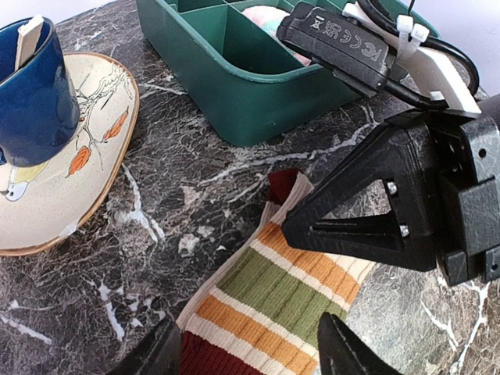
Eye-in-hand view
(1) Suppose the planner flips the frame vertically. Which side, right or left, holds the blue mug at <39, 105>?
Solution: left
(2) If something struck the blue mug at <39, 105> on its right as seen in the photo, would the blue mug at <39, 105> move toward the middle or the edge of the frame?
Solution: the edge
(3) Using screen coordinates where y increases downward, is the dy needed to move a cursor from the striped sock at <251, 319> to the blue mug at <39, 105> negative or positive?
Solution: negative
